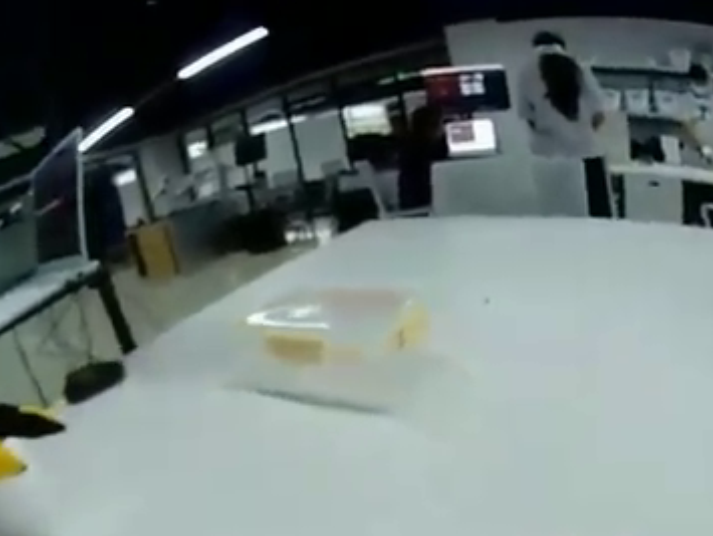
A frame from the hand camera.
farther one between the spot at (x=304, y=358) and the spot at (x=113, y=189) ... The spot at (x=113, y=189).
further back: the spot at (x=165, y=173) or the spot at (x=519, y=508) ... The spot at (x=165, y=173).
closer: the spot at (x=483, y=306) or the spot at (x=203, y=219) ... The spot at (x=483, y=306).
distance camera to the spot at (x=163, y=135) ... 5.2 meters.
Euclidean distance the spot at (x=519, y=508) to the spot at (x=304, y=358) ... 0.2 meters.
est. distance the spot at (x=203, y=219) to the spot at (x=163, y=135) ... 1.6 meters.
